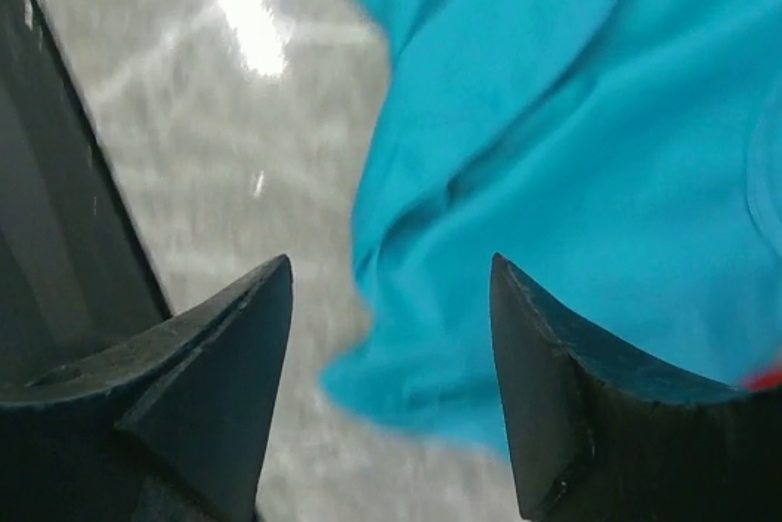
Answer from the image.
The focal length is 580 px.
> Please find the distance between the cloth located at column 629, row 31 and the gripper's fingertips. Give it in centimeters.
From the fingertips, the distance to the cloth located at column 629, row 31 comes to 20.0 centimetres.
